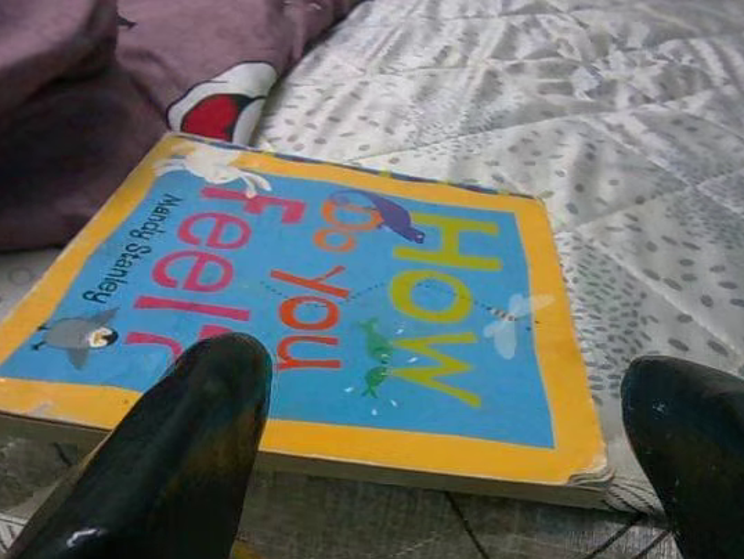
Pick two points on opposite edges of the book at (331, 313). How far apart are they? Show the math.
True span ~ 18.8 cm
Edge pixels: (42, 278), (577, 344)
Apparent span = sqrt((577 - 42)**2 + (344 - 278)**2) = 539 px
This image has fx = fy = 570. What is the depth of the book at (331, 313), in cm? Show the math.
Depth = focal length * true span / apparent span = 570 * 18.8 / 539 = 19.9 cm
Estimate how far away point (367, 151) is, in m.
0.31
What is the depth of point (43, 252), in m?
0.23
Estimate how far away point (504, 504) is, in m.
0.17
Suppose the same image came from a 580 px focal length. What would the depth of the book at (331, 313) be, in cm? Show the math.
Depth = focal length * true span / apparent span = 580 * 18.8 / 539 = 20.2 cm
